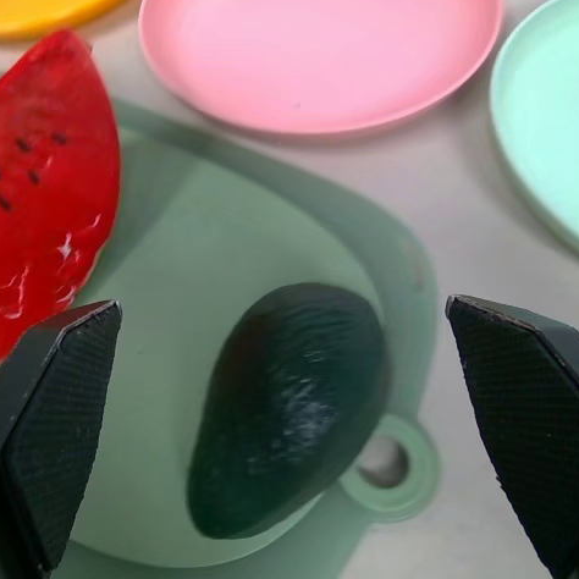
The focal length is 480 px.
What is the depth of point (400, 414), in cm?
17.1
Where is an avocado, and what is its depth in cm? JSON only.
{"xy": [284, 420], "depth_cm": 13.2}
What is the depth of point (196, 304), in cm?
20.3
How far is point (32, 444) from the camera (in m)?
0.06
